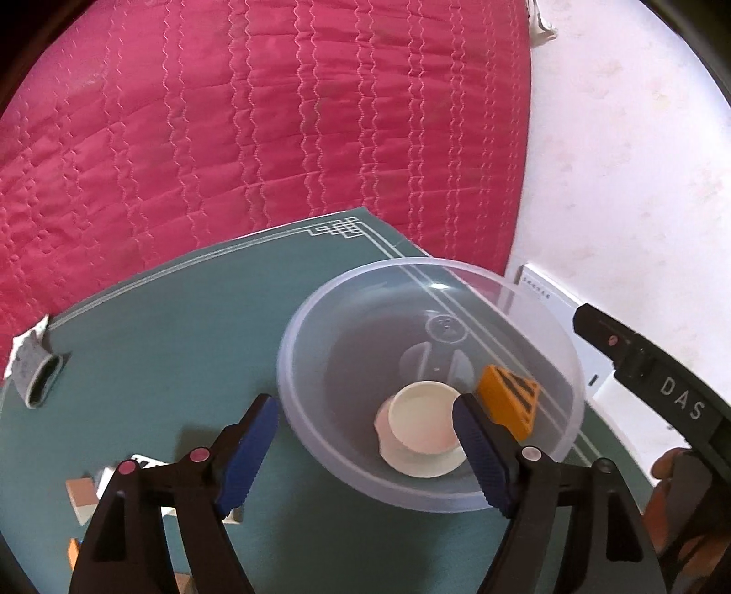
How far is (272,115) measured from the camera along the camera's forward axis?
318 millimetres

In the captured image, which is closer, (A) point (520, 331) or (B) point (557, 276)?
(A) point (520, 331)

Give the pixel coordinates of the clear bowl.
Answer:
[429, 373]

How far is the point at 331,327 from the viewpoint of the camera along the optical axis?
0.23 meters

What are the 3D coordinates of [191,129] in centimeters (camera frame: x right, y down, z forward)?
(-25.2, -27.3, 27.3)

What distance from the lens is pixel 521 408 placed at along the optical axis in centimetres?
14.9

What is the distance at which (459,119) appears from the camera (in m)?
0.44

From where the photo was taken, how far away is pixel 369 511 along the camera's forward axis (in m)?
0.14

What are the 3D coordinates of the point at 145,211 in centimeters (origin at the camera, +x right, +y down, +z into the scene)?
(-33.9, -16.7, 30.5)

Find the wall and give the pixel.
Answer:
(616, 136)

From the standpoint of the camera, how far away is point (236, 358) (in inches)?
8.74

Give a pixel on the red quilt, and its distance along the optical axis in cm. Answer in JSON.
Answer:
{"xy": [256, 119], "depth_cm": 31.1}

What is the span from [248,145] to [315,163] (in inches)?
4.48

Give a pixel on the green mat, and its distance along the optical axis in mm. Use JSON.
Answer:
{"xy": [173, 320], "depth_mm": 258}

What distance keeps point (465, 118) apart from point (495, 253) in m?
0.40

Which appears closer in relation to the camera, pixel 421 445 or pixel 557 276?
pixel 421 445

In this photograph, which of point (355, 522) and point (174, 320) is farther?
point (174, 320)

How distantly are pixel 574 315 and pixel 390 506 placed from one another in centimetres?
15.0

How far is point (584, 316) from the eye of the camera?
118mm

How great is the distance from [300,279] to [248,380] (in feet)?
0.46

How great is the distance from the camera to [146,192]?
0.954 ft
